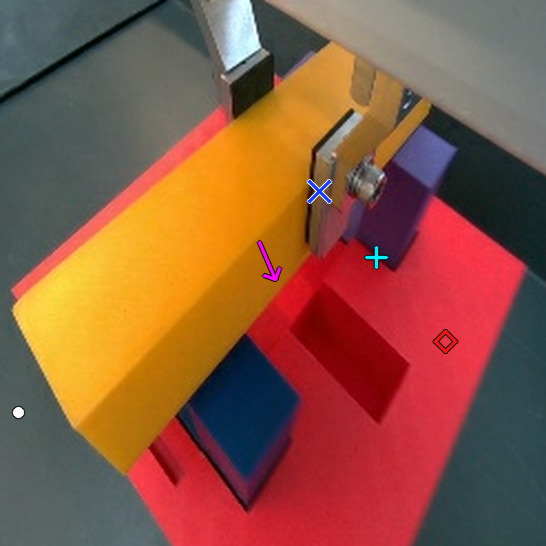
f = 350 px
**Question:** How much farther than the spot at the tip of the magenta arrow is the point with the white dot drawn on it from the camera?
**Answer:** The depth gap between the spot at the tip of the magenta arrow and the farther point with the white dot drawn on it is 9.7 cm.

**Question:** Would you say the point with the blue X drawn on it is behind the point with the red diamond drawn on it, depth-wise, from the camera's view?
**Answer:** No

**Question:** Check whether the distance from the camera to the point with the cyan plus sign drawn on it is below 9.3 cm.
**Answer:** No

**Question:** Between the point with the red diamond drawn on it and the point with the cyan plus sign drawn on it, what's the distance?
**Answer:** From the point with the red diamond drawn on it to the point with the cyan plus sign drawn on it it is 5.5 cm.

